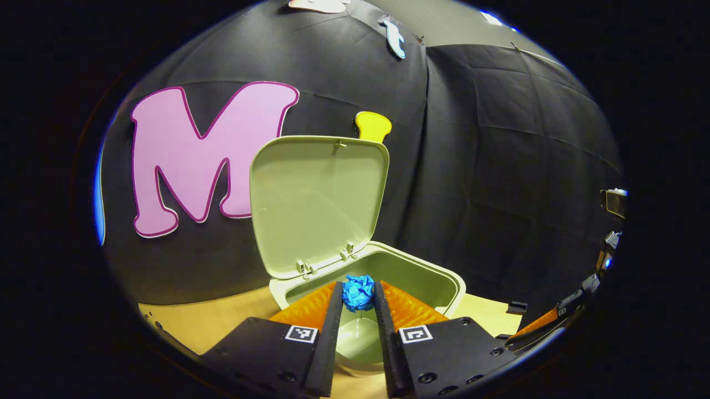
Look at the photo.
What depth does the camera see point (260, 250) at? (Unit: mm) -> 163
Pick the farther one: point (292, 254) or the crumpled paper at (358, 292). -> point (292, 254)
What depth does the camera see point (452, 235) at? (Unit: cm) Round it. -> 78
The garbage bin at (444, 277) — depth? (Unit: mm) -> 216
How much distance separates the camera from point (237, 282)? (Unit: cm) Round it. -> 33
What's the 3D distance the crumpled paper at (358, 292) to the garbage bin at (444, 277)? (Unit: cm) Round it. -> 16
